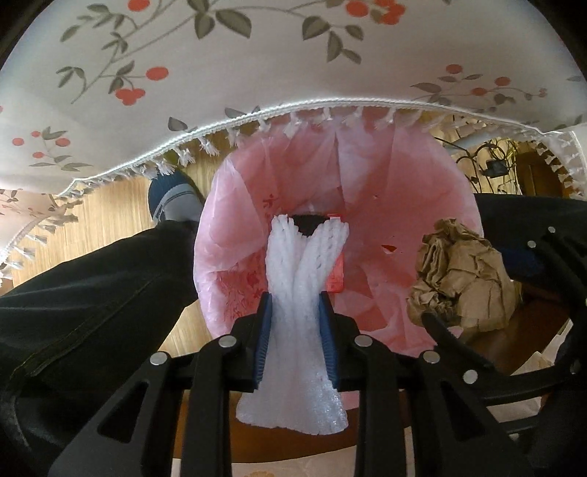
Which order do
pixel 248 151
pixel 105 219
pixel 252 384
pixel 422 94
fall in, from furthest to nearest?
pixel 105 219, pixel 248 151, pixel 422 94, pixel 252 384

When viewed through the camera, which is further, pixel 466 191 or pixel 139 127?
pixel 466 191

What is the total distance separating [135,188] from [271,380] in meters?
0.53

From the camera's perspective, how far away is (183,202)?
0.40m

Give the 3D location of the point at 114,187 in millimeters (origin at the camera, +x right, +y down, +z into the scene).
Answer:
(-448, -144, 434)

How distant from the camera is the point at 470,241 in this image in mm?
100

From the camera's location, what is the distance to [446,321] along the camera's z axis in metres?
0.10

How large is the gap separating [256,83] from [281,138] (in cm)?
8.0

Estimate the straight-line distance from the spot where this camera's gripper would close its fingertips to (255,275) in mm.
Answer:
150

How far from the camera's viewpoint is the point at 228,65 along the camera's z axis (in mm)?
74

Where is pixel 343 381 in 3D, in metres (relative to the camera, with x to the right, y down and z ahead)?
(0.017, 0.045, 0.063)

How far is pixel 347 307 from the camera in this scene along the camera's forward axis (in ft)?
1.17

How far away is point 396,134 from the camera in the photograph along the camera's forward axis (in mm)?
183

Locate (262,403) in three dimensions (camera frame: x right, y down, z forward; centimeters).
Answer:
(-1.5, 8.3, 9.6)

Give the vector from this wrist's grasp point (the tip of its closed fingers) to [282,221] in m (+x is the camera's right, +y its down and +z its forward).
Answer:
(-0.005, -0.049, 0.016)

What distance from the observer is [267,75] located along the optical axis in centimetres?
8.7

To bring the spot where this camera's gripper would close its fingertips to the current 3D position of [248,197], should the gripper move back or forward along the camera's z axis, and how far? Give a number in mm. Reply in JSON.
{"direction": "forward", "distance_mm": 61}

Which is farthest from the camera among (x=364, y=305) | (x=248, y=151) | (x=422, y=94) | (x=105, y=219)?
(x=105, y=219)

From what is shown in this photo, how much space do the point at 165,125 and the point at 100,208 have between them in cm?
53.5

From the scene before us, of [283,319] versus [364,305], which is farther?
[364,305]

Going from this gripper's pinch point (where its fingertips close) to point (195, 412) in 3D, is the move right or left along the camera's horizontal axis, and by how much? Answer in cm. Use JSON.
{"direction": "left", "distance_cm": 2.5}

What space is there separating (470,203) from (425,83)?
156 mm

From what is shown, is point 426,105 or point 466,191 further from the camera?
point 466,191

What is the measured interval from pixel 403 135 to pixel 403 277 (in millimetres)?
190

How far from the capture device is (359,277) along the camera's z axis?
14.54 inches

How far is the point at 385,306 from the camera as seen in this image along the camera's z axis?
280 millimetres

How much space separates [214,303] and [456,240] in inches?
7.33
